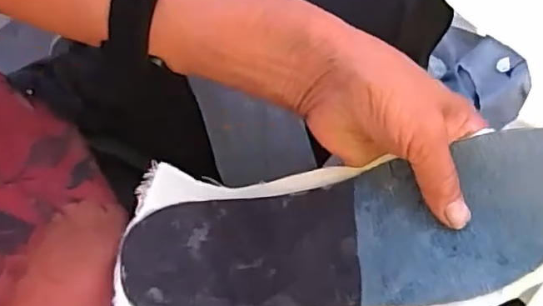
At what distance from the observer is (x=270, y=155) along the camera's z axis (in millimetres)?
394

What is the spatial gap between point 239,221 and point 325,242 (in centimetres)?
5.2

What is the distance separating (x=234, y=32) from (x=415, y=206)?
13.7cm

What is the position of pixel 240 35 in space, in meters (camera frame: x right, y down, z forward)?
(-0.015, -0.059, 0.284)

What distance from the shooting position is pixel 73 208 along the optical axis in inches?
12.25

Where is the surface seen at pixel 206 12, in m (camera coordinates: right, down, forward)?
(-0.031, -0.068, 0.278)

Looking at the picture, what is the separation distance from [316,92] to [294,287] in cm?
10.7

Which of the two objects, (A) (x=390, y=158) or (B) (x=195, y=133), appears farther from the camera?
(B) (x=195, y=133)

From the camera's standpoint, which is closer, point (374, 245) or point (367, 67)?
point (367, 67)

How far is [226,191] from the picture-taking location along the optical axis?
34.3 centimetres

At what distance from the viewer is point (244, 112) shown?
395mm

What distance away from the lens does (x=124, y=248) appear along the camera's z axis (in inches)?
12.69

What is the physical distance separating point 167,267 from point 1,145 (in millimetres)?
106

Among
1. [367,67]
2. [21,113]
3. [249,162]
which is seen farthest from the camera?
[249,162]

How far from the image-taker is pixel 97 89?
41.3 cm

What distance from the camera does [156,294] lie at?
32.1 centimetres

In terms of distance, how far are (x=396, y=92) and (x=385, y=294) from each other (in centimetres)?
10.8

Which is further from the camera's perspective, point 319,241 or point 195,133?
point 195,133

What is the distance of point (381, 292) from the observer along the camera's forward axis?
30.2 centimetres

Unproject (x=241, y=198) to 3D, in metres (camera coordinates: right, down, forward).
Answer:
(-0.016, 0.026, 0.340)

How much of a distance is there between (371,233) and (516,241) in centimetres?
7.9

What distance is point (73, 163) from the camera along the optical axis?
328 mm

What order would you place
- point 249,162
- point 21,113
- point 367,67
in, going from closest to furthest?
point 367,67 → point 21,113 → point 249,162
